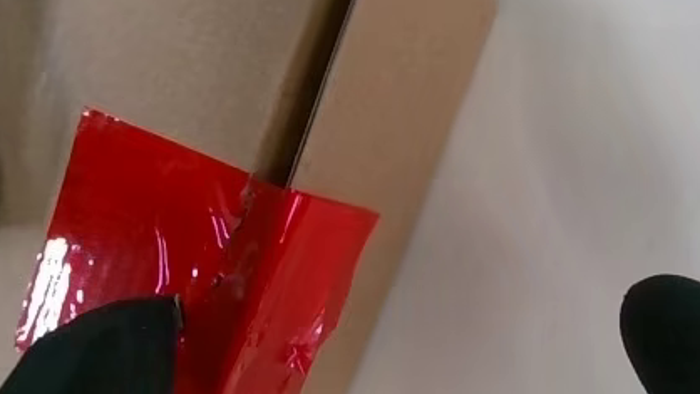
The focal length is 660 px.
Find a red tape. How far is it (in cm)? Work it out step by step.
Pixel: (154, 218)
Opposite edges: (41, 253), (316, 354)
Span in pixels = sqrt((316 - 41)^2 + (354 - 253)^2) = 293 px
Real span: about 5.3 cm
Distance = focal length * real span / span in pixels = 660 * 5.3 / 293 = 11.9 cm
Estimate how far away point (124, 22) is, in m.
0.117
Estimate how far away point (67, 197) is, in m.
0.117
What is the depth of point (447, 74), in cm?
14.1
